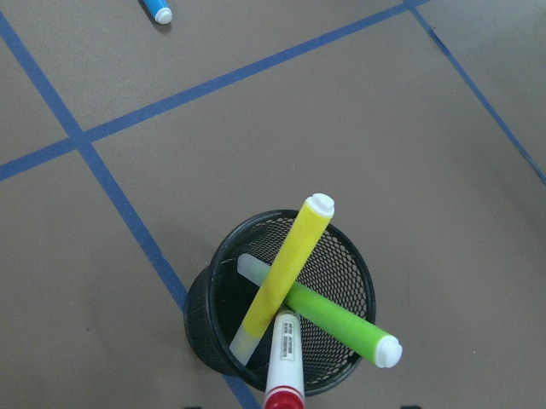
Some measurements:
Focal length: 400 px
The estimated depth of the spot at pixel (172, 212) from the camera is 11.2 inches.
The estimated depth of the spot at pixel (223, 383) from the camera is 10.2 inches.
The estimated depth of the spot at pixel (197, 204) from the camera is 11.5 inches.
